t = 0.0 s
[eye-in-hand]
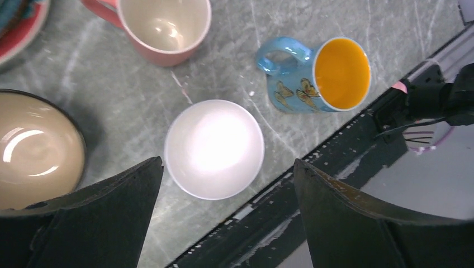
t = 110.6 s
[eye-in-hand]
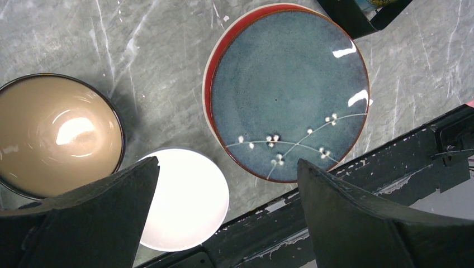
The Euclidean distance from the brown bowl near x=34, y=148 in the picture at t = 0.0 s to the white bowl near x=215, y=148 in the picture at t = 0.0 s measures 0.20 metres.
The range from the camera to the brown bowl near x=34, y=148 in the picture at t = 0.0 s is 0.26 metres.
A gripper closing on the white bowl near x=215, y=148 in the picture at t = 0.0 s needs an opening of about 0.12 metres.
